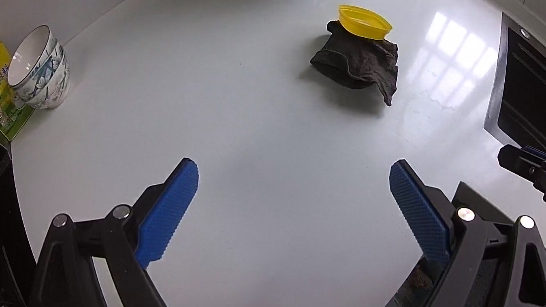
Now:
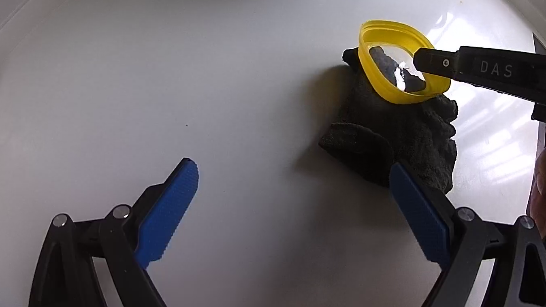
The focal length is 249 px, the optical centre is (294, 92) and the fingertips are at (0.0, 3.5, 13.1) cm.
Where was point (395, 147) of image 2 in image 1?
[351, 62]
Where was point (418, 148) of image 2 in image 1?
[366, 63]
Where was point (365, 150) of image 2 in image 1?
[335, 64]
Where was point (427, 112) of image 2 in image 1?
[376, 45]
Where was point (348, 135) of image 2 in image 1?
[325, 54]
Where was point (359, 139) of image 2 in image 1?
[330, 57]
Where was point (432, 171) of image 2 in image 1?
[375, 72]
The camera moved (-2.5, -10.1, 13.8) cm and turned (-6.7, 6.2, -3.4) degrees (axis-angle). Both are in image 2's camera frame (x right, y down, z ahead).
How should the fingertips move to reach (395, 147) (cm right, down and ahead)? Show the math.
In image 1: (351, 62)
Lens distortion: small
Without the rotation = (351, 62) rotated by (6.7, -6.2, 3.4) degrees = (327, 35)
Parallax in y = 35 - 147 = -112 px
Pixels from centre = 35 - 92 = -57 px
Depth = (focal length × move down - pixels from centre × move ahead) / parallax = (249 × (-10.1) - (-57) × 13.8) / (-112) = (-2514.9 - (-786.6)) / (-112) = -1728.3 / (-112) = 15.4 cm
Right of the camera ≈ 6.8 cm
Down from the camera ≈ 3.7 cm
Offset = (right, down, depth) - fingertips = (6.8, 3.7, 15.4) - (0.0, 3.5, 13.1) = (6.8, 0.2, 2.3) cm
Is that point where the fingertips would close? no
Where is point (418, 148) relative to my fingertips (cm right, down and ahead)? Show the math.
In image 1: (366, 63)
Lens distortion: too large to triangulate
Depth by eye ≈ 14.6 cm
Right of the camera ≈ 8.2 cm
Down from the camera ≈ 3.7 cm
Offset = (right, down, depth) - fingertips = (8.2, 3.7, 14.6) - (0.0, 3.5, 13.1) = (8.2, 0.2, 1.5) cm
Is that point where the fingertips would close? no
